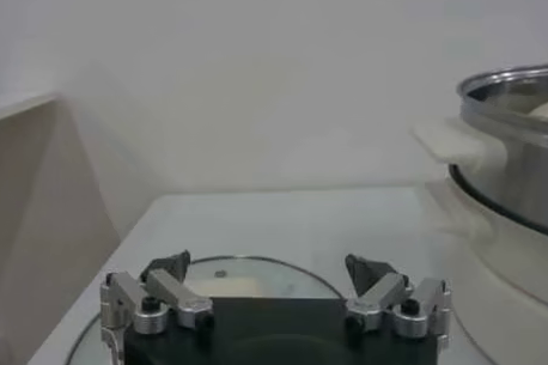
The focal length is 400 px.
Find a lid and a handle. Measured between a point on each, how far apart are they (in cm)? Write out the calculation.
Lid: pixel (256, 277), depth ≈ 48.1 cm
Handle: pixel (456, 144), depth ≈ 28.9 cm
Difference across the image ≈ 21.1 cm
Depth difference = 48.1 − 28.9 = 19.2 cm
Straight-line distance = √(difference across the image² + depth difference²) = √(21.1² + 19.2²) = 28.5 cm
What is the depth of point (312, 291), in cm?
44.9
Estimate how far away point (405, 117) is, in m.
0.655
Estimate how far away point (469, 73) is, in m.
0.620
